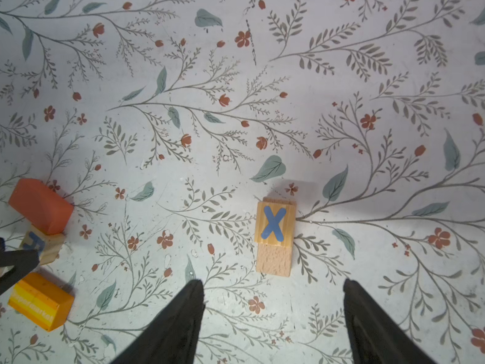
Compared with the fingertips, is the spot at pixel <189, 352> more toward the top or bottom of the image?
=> The spot at pixel <189, 352> is closer to the bottom edge than the fingertips.
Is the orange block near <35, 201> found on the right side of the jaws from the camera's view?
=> no
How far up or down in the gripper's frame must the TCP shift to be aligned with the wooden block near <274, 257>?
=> The TCP, moving up or down in the gripper frame to center on the wooden block near <274, 257>, needs to go 1.8in down.
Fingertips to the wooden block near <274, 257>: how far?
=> The wooden block near <274, 257> lies roughly 3.1in from the fingertips.
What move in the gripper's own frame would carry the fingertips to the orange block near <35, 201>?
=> In the end effector's own frame, reaching the orange block near <35, 201> takes a move of 9.6in left, 1.2in down and 4.7in forward.
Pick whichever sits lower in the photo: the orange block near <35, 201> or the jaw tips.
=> In the photo, the jaw tips appear lower than the orange block near <35, 201>.
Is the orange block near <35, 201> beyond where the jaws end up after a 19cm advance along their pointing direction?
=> no
